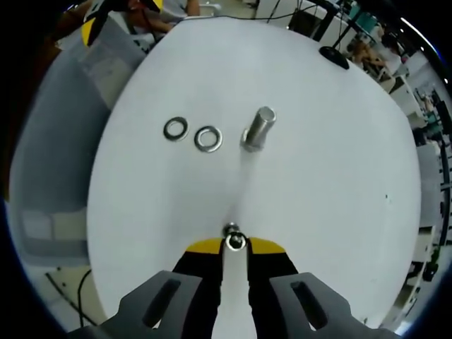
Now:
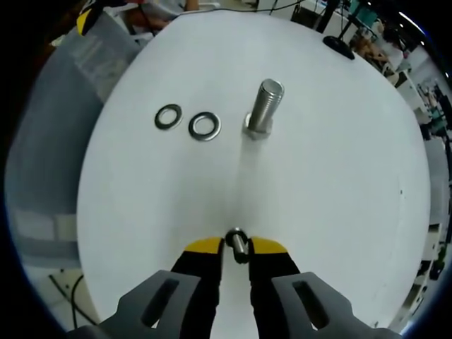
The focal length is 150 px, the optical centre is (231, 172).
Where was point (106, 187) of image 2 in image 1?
[116, 191]
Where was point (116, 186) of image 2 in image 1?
[126, 190]
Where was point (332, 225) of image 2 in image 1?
[317, 226]
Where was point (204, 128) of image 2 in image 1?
[208, 140]
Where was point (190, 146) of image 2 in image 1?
[194, 156]
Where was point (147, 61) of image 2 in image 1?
[151, 70]
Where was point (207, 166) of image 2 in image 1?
[210, 174]
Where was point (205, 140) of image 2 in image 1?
[208, 151]
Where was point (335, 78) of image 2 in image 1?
[329, 89]
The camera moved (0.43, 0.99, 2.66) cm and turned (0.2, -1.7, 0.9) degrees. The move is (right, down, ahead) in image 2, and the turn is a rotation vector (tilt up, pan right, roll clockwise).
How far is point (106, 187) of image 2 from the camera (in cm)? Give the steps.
Match in image 1: (116, 191)
Lens distortion: too large to triangulate
Depth by eye ≈ 13.6 cm
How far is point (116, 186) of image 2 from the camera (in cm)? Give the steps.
Match in image 1: (126, 190)
Lens distortion: too large to triangulate
Depth by eye ≈ 13.8 cm
